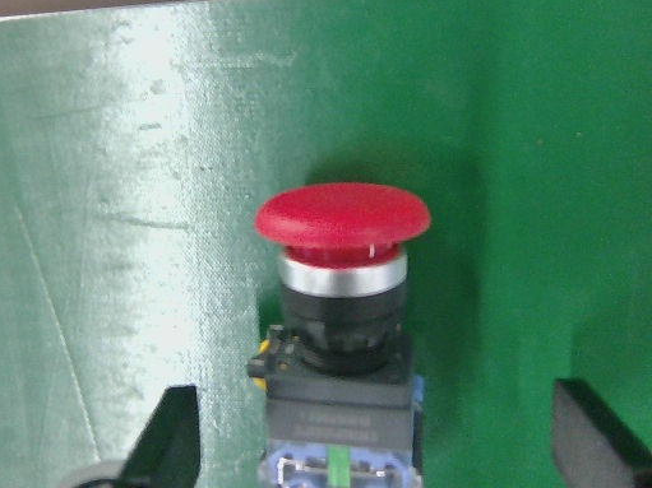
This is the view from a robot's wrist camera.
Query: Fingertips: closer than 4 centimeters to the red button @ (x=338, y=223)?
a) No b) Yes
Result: a
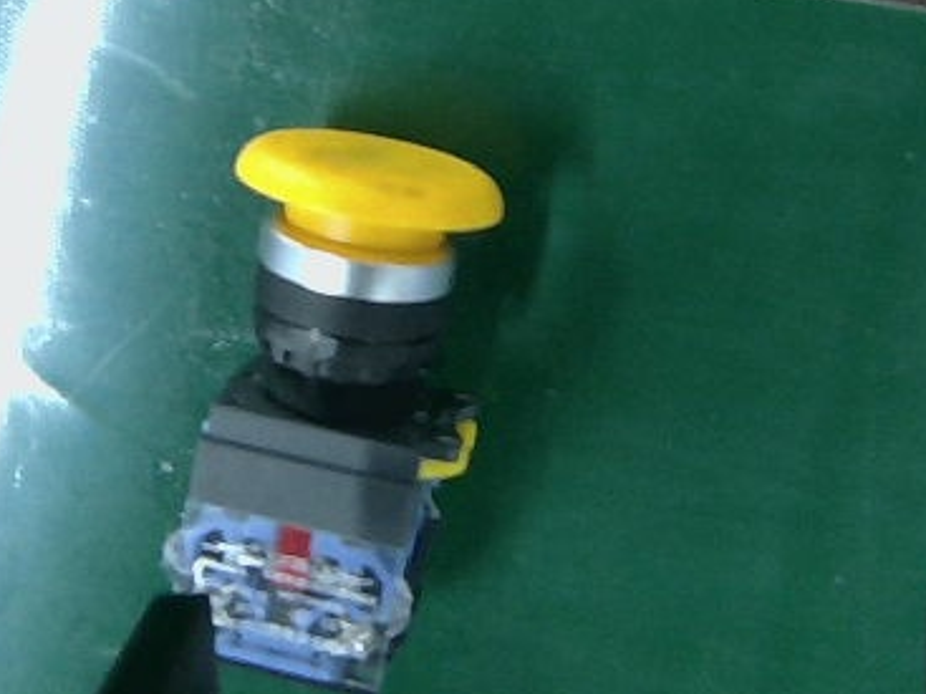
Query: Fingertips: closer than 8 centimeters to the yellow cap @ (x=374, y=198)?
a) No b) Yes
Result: b
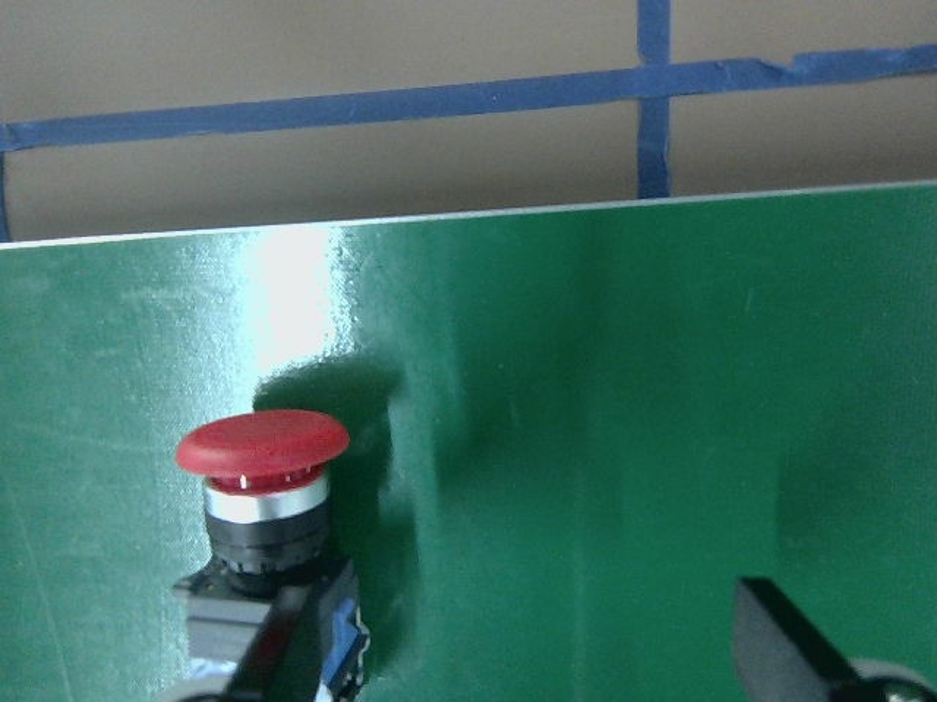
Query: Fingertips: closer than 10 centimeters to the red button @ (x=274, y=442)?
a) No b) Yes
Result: b
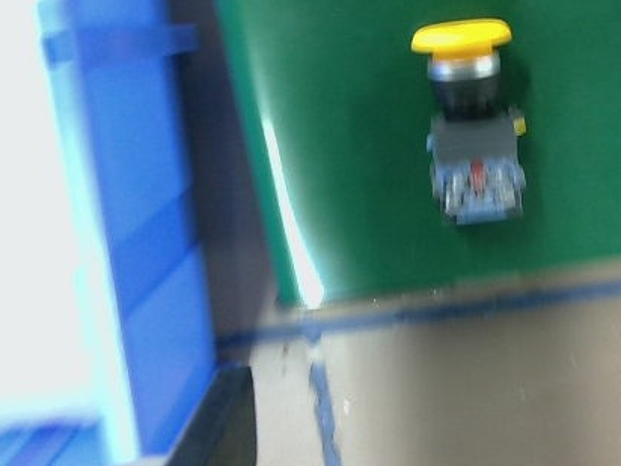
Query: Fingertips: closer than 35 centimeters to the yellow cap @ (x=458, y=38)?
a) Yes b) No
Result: a
